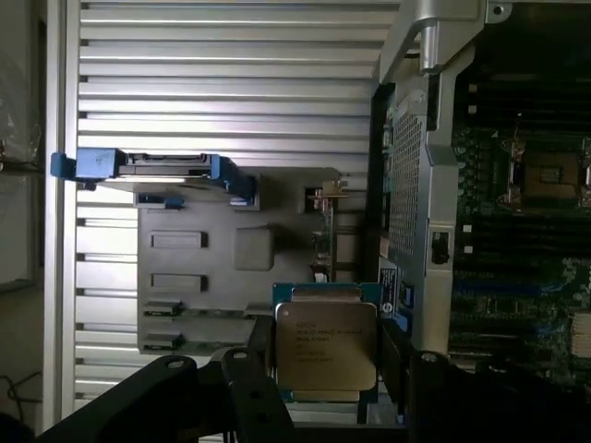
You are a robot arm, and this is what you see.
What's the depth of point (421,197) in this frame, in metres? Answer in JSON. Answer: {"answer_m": 0.234}
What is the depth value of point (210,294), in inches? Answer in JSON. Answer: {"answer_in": 15.5}
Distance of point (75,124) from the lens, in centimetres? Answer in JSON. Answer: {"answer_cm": 40.3}
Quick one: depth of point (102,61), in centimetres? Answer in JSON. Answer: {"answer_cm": 40.1}
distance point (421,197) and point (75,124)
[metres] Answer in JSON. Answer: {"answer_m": 0.381}
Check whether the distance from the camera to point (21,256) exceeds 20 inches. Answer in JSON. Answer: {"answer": true}
